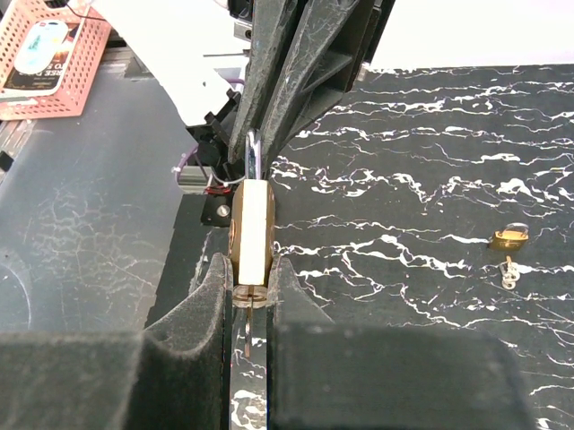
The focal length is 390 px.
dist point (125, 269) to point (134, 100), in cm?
Approximately 37.7 cm.
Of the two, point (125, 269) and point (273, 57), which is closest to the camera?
Point (273, 57).
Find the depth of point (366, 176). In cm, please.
Approximately 59.5 cm.
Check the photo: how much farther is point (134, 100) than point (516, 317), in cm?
Approximately 31.2 cm.
